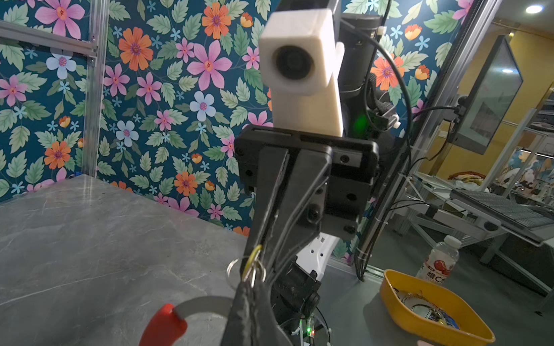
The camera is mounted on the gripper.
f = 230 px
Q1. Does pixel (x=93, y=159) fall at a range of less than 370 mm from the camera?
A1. no

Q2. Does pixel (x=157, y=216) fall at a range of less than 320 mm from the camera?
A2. no

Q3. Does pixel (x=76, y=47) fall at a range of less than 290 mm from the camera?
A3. no

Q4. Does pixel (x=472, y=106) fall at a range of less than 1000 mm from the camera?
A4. yes

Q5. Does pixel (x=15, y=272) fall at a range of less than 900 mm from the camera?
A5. yes

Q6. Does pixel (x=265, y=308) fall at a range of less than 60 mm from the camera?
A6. no

